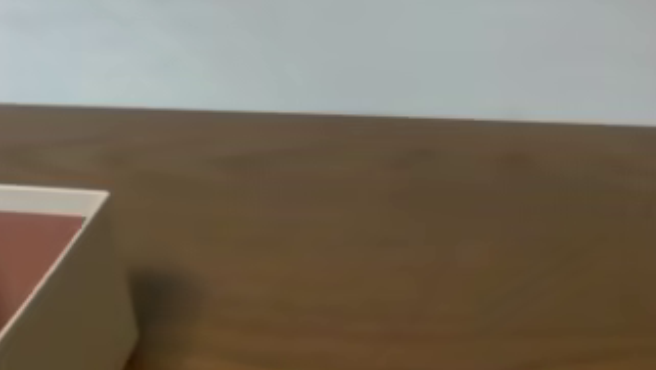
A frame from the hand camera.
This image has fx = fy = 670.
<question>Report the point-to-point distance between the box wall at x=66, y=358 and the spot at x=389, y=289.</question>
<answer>Looks like 7.4 inches.</answer>
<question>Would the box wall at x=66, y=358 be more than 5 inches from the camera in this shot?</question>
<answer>yes</answer>
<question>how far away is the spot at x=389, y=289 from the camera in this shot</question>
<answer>That's 15.4 inches.</answer>
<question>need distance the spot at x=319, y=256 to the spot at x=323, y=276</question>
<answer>0.8 inches</answer>
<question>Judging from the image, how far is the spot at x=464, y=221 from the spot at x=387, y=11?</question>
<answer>8.2 inches</answer>
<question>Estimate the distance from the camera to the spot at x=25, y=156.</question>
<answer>Its depth is about 21.7 inches.</answer>
